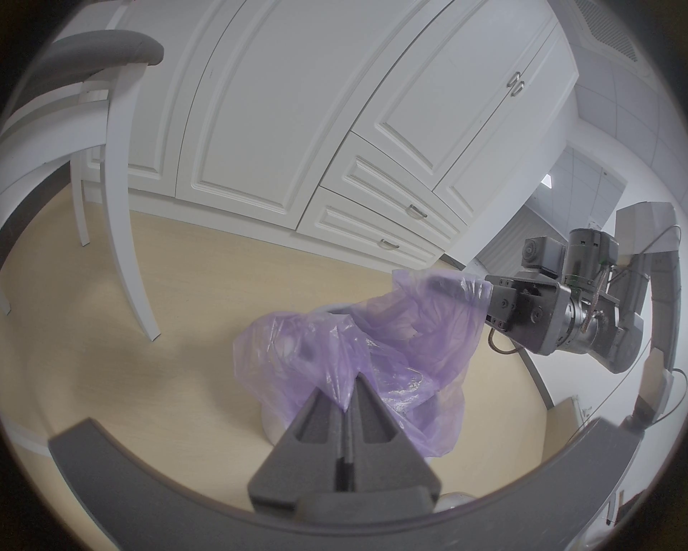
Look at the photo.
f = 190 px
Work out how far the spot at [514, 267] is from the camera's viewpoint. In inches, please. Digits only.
173.5
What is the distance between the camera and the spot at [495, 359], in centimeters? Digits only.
100.9
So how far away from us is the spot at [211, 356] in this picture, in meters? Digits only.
0.303
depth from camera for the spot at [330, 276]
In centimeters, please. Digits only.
70.1
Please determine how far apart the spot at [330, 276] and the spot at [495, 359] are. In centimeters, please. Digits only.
128.8
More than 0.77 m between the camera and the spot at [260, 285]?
nope
